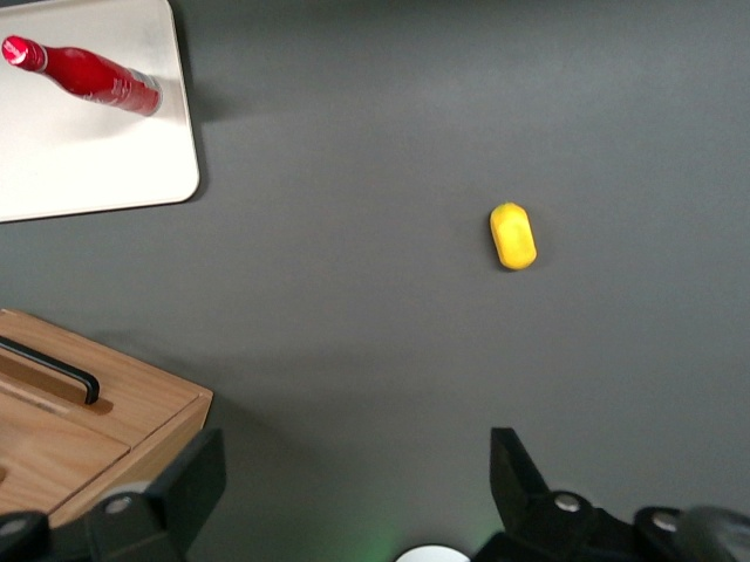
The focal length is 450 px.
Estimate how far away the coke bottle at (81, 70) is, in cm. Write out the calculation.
Actual span ≈ 5.0 cm
Edge pixels: (72, 94), (90, 51)
Span in the image = √((90 − 72)² + (94 − 51)²) = 47 px
Depth = focal length × actual span ÷ span in the image = 450 × 5.0 ÷ 47 = 47.9 cm
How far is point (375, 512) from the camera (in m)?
0.670
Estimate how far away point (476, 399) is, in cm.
62.4
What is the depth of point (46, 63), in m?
0.428
